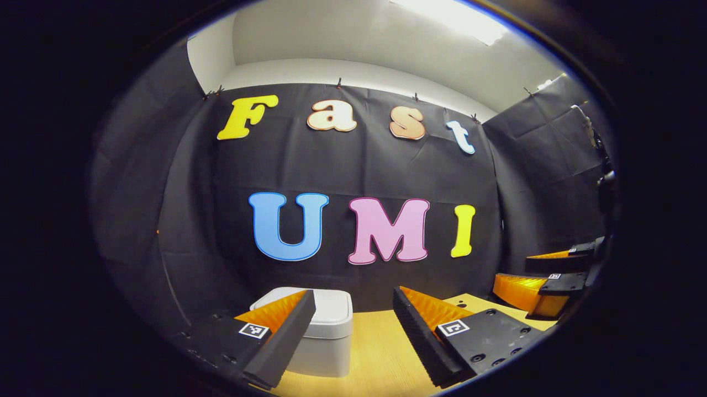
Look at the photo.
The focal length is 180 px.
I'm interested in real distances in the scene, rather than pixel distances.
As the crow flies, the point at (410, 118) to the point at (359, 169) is 447 millimeters.
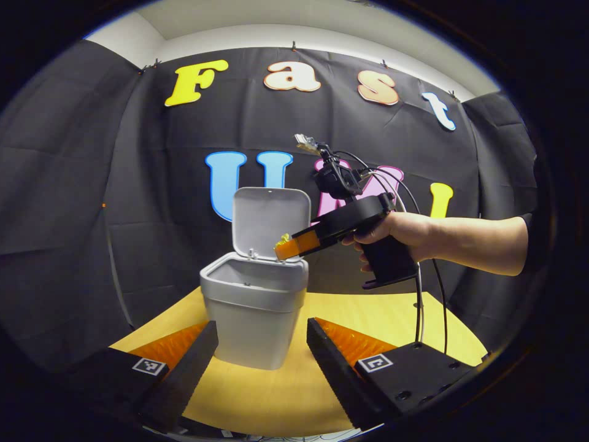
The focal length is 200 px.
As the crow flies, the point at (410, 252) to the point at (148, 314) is 1149 millimeters.
